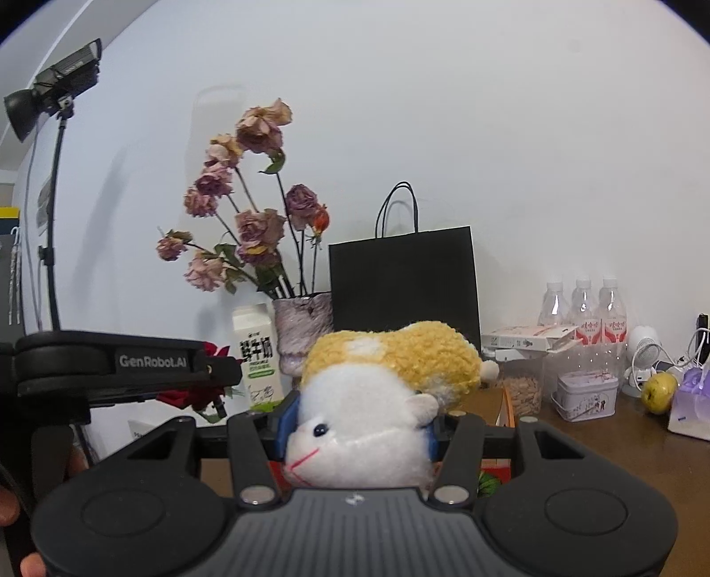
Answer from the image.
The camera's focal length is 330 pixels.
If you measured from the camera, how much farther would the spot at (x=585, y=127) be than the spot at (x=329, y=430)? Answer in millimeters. 374 mm
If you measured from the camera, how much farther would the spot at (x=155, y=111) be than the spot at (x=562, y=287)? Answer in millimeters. 294 mm
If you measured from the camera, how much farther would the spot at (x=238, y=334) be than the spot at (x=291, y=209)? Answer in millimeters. 85 mm
